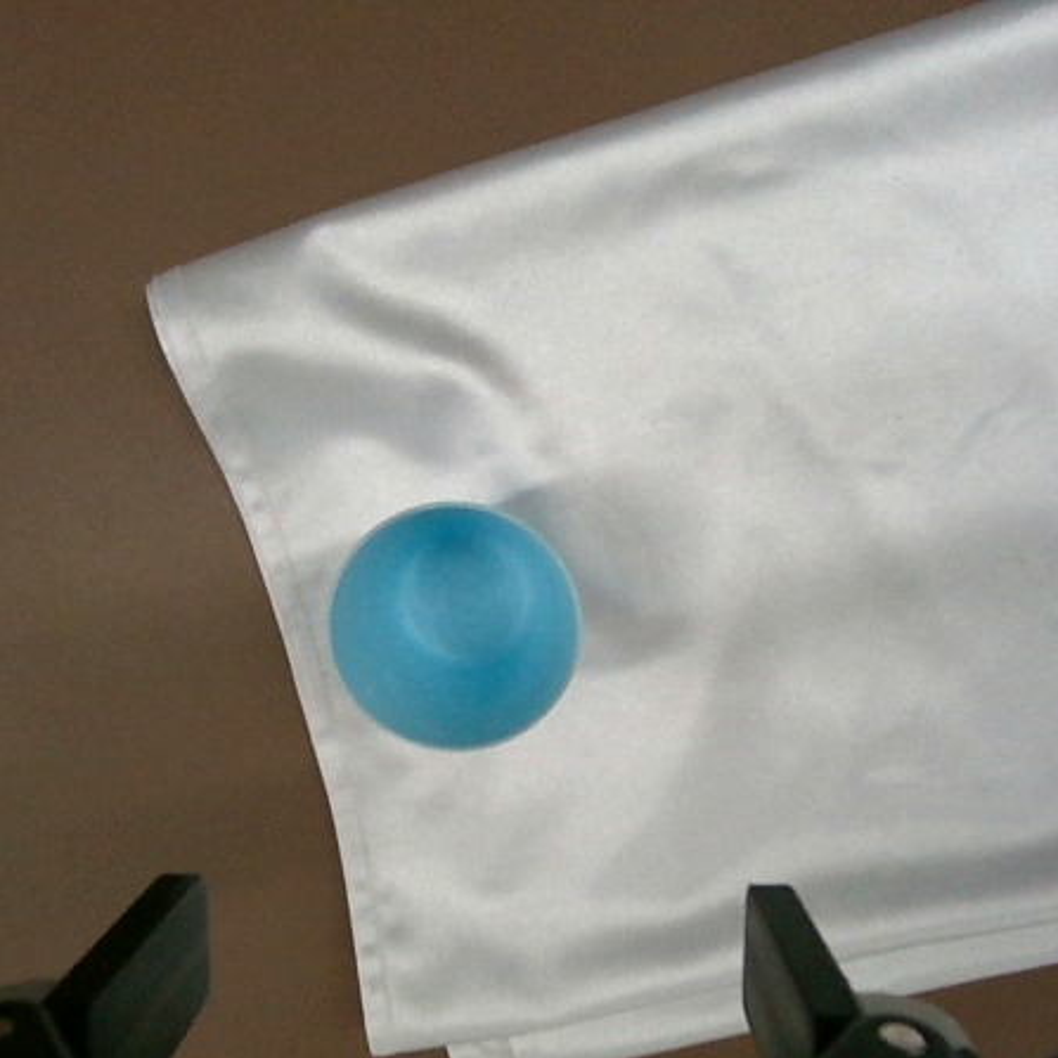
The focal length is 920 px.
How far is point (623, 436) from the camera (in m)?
0.346
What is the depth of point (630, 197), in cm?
33.2
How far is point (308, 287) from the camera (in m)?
0.337
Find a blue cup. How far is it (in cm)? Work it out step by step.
Position in the image: (457, 614)
Endpoints: (330, 627), (578, 627)
Size in pixels = 578 - 330 = 248 px
True size ≈ 7.5 cm
Distance = focal length * true size / size in pixels = 920 * 7.5 / 248 = 27.8 cm
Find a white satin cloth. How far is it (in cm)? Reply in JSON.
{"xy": [867, 356], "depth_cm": 33.7}
